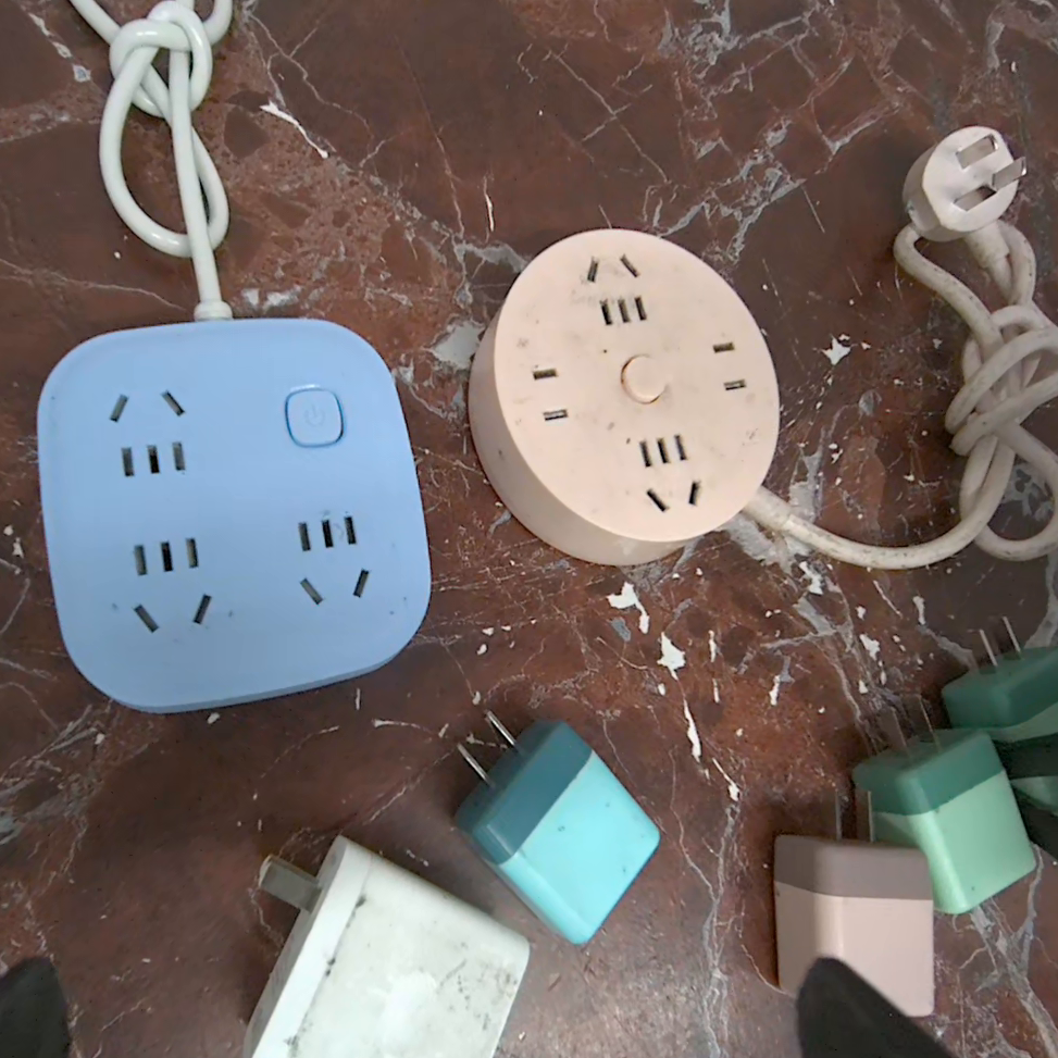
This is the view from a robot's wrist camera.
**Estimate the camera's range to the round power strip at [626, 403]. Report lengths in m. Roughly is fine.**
0.23

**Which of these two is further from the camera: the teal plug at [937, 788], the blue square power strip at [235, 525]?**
teal plug

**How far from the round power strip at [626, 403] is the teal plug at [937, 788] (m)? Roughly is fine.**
0.15

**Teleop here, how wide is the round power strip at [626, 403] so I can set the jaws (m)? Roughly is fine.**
0.10

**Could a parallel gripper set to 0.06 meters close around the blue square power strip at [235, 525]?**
No

